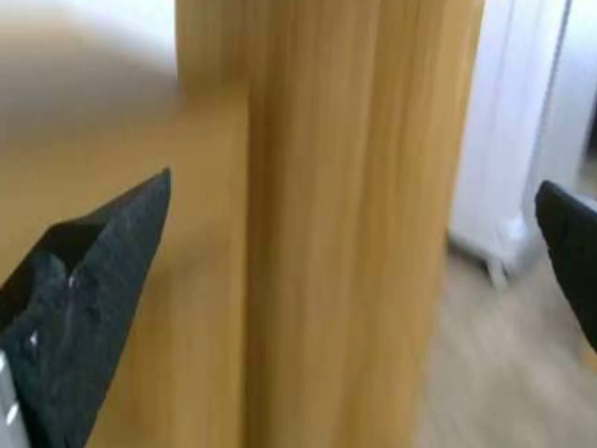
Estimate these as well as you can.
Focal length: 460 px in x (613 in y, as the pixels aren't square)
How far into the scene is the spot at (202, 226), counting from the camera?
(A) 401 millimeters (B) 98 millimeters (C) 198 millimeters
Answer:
(A) 401 millimeters
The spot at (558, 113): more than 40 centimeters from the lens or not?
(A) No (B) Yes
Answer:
(B) Yes
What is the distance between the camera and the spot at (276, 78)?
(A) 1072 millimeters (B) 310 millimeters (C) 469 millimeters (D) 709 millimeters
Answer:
(C) 469 millimeters
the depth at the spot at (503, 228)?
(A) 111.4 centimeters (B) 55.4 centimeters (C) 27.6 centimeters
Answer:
(A) 111.4 centimeters
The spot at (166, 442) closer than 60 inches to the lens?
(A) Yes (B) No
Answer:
(A) Yes
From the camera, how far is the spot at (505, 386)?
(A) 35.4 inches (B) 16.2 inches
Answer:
(A) 35.4 inches
